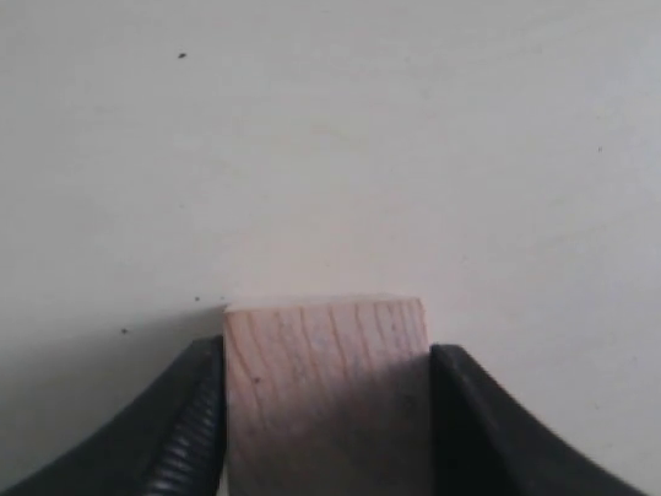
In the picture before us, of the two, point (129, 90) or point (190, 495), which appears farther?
point (129, 90)

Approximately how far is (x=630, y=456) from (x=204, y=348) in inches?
4.88

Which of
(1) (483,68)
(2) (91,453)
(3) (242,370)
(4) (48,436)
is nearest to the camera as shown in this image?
(2) (91,453)

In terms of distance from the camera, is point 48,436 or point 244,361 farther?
point 48,436

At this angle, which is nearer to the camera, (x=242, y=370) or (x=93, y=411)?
(x=242, y=370)

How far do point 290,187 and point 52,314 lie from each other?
6.6 cm

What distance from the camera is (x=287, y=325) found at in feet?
0.363

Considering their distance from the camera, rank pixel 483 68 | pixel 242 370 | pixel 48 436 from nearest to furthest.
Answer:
1. pixel 242 370
2. pixel 48 436
3. pixel 483 68

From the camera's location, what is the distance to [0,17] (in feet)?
0.491

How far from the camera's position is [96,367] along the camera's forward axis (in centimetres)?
14.9

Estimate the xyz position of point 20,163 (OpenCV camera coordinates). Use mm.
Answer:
(-76, -21, 149)

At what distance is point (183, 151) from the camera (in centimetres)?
15.4

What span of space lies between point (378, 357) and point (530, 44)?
0.107 meters

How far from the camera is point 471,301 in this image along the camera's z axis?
0.534 feet

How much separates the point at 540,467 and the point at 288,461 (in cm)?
4.6

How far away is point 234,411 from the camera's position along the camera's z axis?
0.107 m

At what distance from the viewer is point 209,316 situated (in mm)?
153

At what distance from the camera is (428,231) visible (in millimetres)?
162

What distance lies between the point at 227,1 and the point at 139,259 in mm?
71

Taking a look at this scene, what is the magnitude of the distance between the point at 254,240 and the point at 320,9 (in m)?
0.065

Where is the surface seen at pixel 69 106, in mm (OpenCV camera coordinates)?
(-65, -36, 151)

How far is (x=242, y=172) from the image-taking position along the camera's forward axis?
0.156 metres

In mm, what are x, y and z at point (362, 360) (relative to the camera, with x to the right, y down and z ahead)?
(6, 20, 111)
